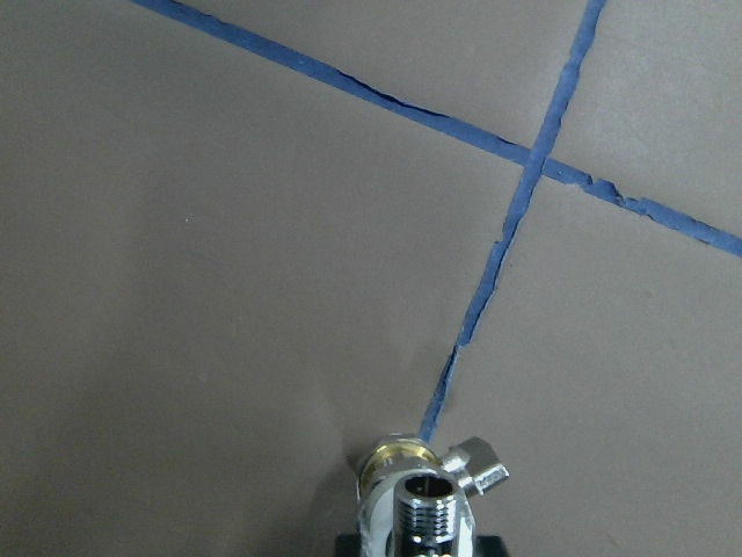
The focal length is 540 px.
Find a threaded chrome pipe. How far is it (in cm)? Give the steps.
Location: (426, 499)
Endpoints: (394, 514), (458, 514)
Apparent size = 458 - 394 = 64 px
Real size ≈ 2.1 cm
Distance from the camera = focal length · real size / apparent size = 540 · 2.1 / 64 = 17.7 cm
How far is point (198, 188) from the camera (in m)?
0.277
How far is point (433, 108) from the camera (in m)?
0.283
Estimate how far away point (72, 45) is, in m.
0.280
